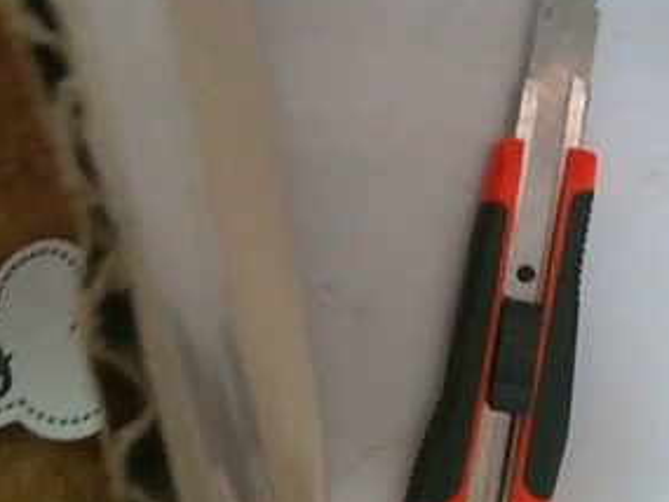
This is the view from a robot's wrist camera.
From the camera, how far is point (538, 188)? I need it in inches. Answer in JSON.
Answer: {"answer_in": 10.7}
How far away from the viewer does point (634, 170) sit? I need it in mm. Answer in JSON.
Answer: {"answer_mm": 276}
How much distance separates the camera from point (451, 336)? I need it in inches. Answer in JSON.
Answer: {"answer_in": 10.9}
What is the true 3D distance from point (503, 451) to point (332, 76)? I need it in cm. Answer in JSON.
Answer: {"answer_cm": 12.0}
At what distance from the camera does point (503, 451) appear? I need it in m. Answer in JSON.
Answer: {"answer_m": 0.269}
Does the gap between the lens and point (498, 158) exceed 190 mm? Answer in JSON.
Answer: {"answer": true}
